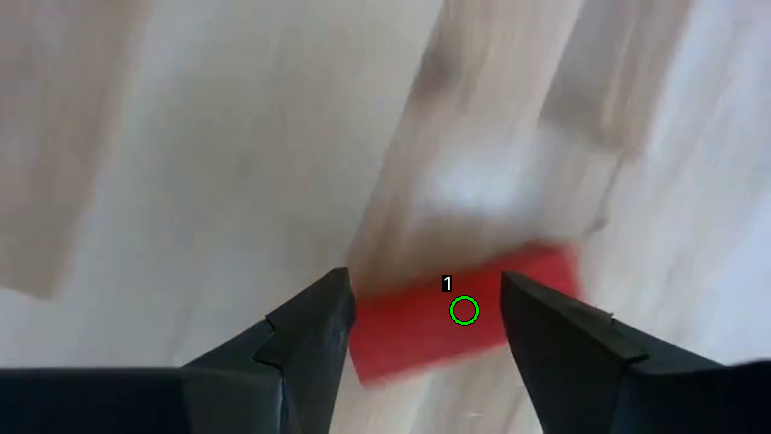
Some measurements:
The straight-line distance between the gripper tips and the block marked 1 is 2.6 cm.
